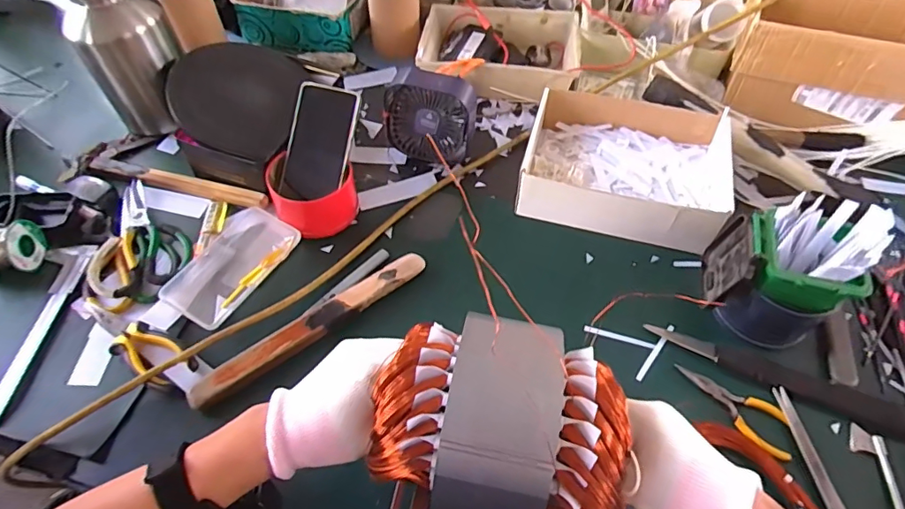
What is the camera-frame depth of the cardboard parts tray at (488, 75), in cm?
80.9
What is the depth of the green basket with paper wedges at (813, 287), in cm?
48.3
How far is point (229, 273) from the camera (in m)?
0.59
